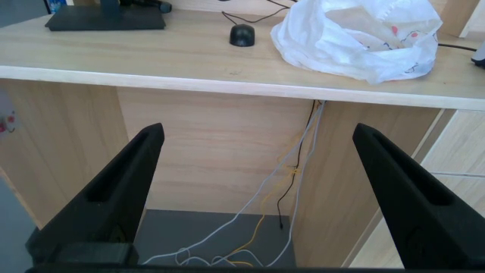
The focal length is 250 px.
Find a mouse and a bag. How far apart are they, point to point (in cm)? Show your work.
Mouse: at (243, 36), depth ≈ 48.8 cm
Bag: at (377, 44), depth ≈ 50.1 cm
Gap across the image ≈ 27.5 cm
Depth gap = 50.1 - 48.8 = 1.3 cm
Total distance = √(gap across the image² + depth gap²) = √(27.5² + 1.3²) = 27.5 cm
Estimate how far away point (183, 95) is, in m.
0.886
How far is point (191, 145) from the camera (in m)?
1.022
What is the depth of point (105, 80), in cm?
36.2
